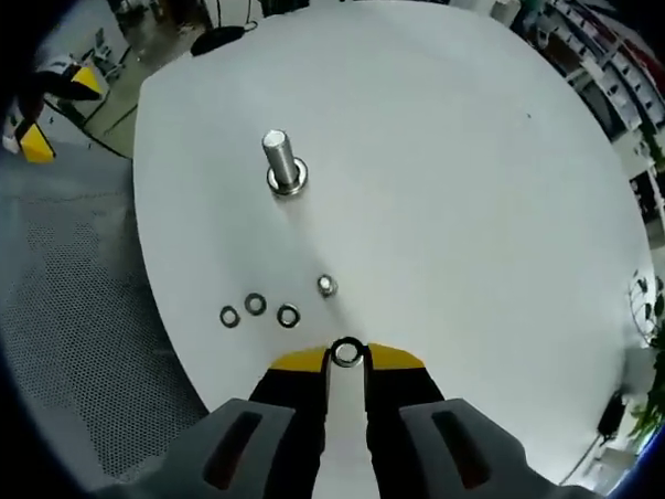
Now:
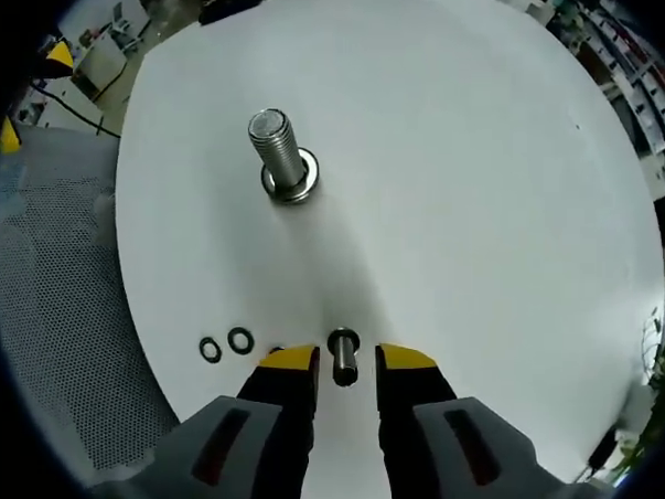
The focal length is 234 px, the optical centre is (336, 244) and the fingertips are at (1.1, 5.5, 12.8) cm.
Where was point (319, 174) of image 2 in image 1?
[307, 175]
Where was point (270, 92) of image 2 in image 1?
[263, 111]
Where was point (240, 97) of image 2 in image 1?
[239, 117]
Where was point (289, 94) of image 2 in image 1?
[279, 111]
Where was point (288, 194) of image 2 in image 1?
[285, 189]
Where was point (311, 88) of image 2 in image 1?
[296, 108]
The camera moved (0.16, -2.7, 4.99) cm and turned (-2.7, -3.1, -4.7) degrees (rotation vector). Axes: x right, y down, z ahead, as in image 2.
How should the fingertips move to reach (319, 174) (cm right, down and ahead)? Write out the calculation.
Match in image 1: (307, 175)
Lens distortion: too large to triangulate
Estimated depth: about 14.0 cm
Right of the camera = (x - centre x) * depth / focal length = (319 - 336) * 14.0 / 234 = -1.0 cm
Down from the camera = (y - centre y) * depth / focal length = (174 - 244) * 14.0 / 234 = -4.2 cm
From the fingertips = (right, down, depth) - fingertips = (-1.0, -4.2, 14.0) - (1.1, 5.5, 12.8) = (-2.1, -9.7, 1.2) cm
Between the fingers? no
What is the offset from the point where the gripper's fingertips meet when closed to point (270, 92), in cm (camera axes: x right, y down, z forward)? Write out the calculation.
Match in image 1: (263, 111)
Lens distortion: large, but it mostly cancels out here
With the camera's turn undone = (263, 111) rotated by (2.7, 3.1, 4.7) degrees = (286, 93)
Parallax in x = 286 - 270 = 16 px
Pixels from centre = 286 - 336 = -50 px
Depth = (focal length * move right - pixels from centre * move ahead) / parallax = (234 * 0.16 - (-50) * 4.99) / 16 = (37.44 - (-249.5)) / 16 = 286.94 / 16 = 17.9 cm
Right of the camera: about -6.2 cm
Down from the camera: about -14.2 cm
From the fingertips = (right, down, depth) - fingertips = (-6.2, -14.2, 17.9) - (1.1, 5.5, 12.8) = (-7.3, -19.7, 5.1) cm
Between the fingers? no
